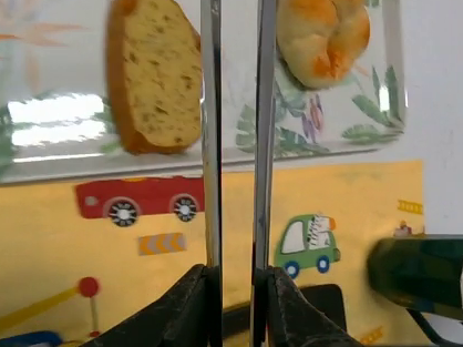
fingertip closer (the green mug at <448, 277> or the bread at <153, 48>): the bread
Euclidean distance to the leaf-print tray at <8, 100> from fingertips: 20 centimeters
